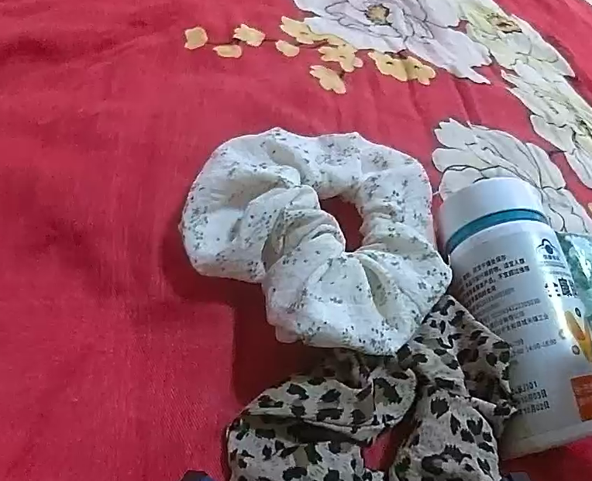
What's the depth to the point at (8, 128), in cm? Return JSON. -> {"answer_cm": 17.6}
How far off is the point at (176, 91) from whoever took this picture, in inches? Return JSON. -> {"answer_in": 8.2}
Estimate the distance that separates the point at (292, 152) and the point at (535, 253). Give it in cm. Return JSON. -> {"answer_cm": 9.6}
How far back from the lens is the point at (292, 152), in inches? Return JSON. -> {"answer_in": 6.7}
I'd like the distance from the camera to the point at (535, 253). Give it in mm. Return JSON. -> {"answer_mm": 163}
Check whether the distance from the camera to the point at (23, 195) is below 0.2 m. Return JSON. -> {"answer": true}
